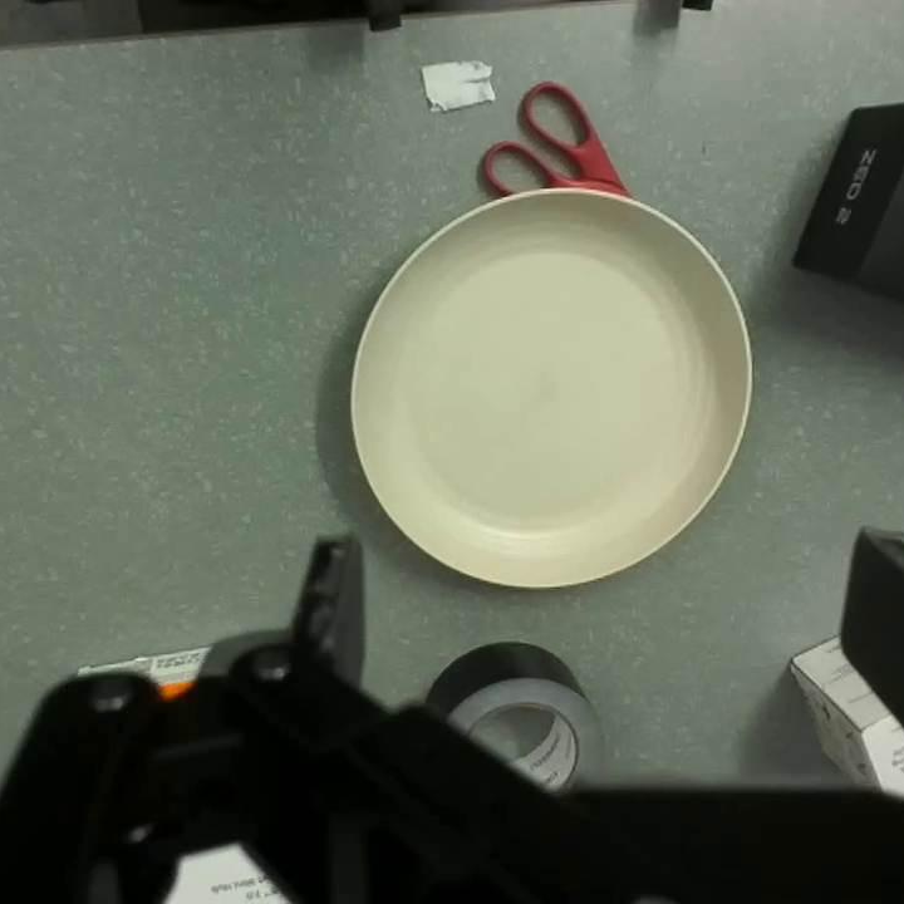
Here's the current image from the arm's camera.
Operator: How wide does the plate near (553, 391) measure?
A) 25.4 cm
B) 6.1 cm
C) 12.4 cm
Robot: A
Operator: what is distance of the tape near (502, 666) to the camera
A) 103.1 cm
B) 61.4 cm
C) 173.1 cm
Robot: B
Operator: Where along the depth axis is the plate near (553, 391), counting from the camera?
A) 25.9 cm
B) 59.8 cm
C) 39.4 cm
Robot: B
